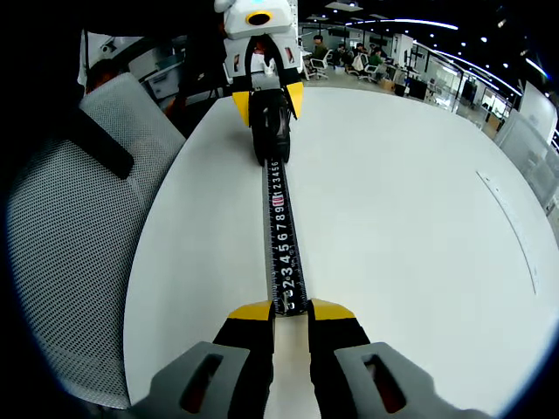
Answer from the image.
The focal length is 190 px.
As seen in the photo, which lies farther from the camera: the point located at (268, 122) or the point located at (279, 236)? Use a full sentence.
Comparing the point located at (279, 236) and the point located at (268, 122), the more distant object is the point located at (268, 122).
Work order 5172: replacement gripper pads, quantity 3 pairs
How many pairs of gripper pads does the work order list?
The work order lists 3 pairs of gripper pads.
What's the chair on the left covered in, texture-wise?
It has a grey woven mesh texture.
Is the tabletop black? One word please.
No
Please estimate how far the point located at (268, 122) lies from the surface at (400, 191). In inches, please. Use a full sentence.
In the real scene, the point located at (268, 122) and the surface at (400, 191) are separated by 6.8in, point to point.
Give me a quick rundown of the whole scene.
Two grippers with yellow and black parts are at opposite ends of a black strip with white numbers, over a white table. A grey mesh chair sits on the left. Behind the table is an open office with people seated and strip lights on a dark ceiling.
